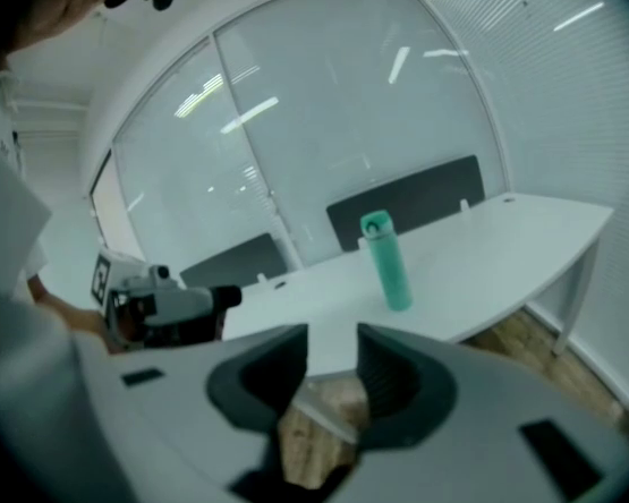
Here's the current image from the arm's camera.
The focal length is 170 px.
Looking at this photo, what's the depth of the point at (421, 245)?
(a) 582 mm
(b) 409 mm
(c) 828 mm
(a)
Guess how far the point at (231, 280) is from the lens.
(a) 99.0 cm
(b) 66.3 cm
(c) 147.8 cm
(a)
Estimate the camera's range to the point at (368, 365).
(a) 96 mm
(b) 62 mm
(a)
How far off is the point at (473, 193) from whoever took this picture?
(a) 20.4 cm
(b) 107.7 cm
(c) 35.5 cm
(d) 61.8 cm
(d)
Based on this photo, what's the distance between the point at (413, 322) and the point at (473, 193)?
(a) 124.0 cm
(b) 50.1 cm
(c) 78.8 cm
(c)
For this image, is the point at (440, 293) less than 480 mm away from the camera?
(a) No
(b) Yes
(b)
